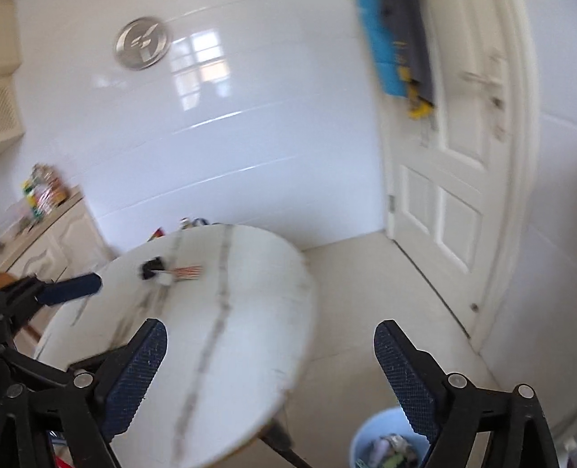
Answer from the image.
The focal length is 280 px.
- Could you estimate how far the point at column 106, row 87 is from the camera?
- 41.5 inches
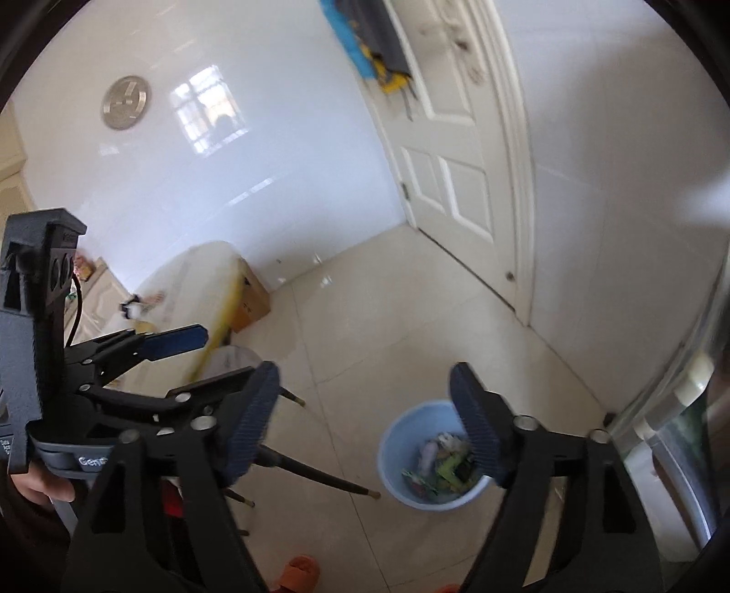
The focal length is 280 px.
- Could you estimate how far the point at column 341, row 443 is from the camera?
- 32.8 inches
